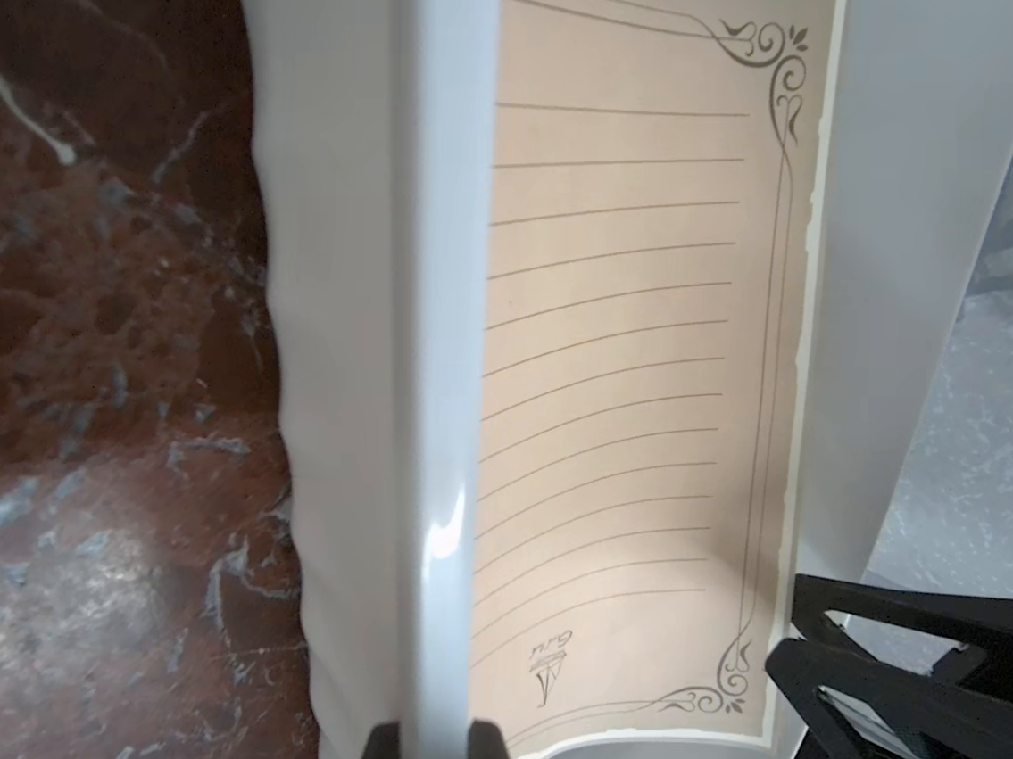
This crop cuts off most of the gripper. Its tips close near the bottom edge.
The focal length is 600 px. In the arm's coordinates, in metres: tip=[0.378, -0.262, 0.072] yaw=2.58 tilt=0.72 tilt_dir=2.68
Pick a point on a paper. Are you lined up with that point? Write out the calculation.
Paper: at (664, 118)
Spot straight below the gripper: (263, 568)
Error right in the picture: about 0.116 m
Error up in the picture: about 0.090 m
Picture right, in the arm's axes = (cos(yaw), sin(yaw)) = (cos(2.58), sin(2.58)) = (-0.846, 0.533)
Picture up, in the arm's axes = (-sin(yaw), cos(yaw)) = (-0.533, -0.846)
Move = error right * picture right + error up * picture up = 0.116 * (-0.846, 0.533) + 0.090 * (-0.533, -0.846) = (-0.146, -0.014) m
New position = tip + move = (0.378, -0.262) + (-0.146, -0.014) = (0.232, -0.276) m
Distance to move = sqrt((-0.146)^2 + (-0.014)^2) = 0.147 m
Lined up (within 0.02 m)? 0.147 >= 0.02, so no
